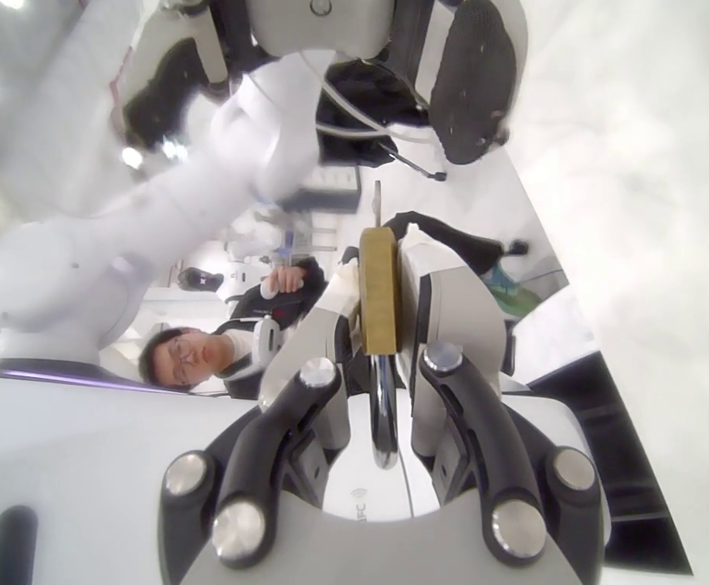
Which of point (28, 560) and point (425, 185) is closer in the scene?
point (28, 560)

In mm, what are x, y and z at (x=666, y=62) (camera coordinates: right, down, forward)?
(199, -147, 202)

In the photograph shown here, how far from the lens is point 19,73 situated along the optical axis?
134.27 inches

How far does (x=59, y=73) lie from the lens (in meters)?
3.681

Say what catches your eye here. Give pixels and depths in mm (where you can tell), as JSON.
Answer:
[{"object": "brass padlock", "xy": [378, 304], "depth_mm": 100}, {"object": "thin metal key", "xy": [376, 198]}, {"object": "silver shackle", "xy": [382, 420]}]

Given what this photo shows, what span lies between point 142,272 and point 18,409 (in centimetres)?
19.1

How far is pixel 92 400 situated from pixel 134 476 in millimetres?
70

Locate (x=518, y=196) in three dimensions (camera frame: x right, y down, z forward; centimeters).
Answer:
(61.3, -36.1, 132.0)

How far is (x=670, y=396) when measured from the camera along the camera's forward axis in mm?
215

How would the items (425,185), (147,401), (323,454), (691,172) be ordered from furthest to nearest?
(425,185), (147,401), (691,172), (323,454)

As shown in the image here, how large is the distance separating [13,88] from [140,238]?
4574mm

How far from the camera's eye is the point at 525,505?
57 mm

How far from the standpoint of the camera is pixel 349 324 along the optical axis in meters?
0.099

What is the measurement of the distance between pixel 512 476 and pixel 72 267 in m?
0.427

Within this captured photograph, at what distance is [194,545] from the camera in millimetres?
65

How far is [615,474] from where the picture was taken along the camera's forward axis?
0.579m

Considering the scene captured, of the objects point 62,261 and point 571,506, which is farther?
point 62,261

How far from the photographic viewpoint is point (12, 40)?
324.7 cm
